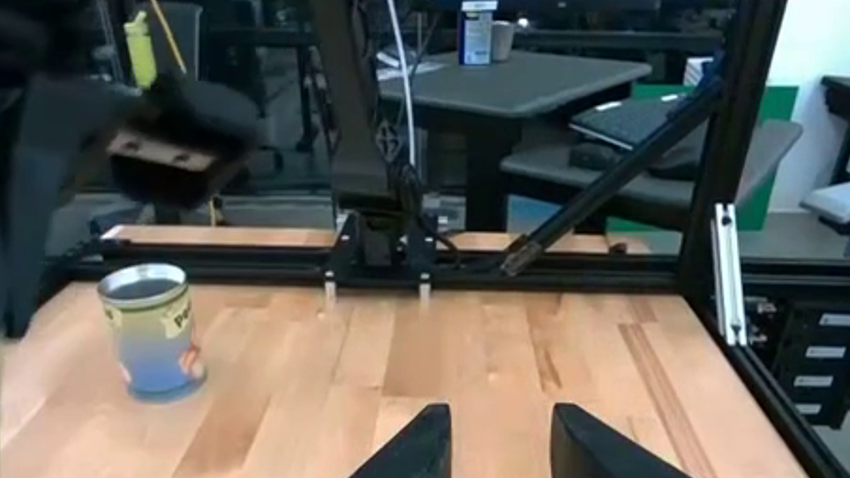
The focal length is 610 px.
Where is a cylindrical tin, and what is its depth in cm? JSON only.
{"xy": [145, 288], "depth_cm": 49.1}
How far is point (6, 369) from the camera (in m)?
0.551
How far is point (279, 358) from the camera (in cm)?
57.9
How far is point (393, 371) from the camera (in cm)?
56.4
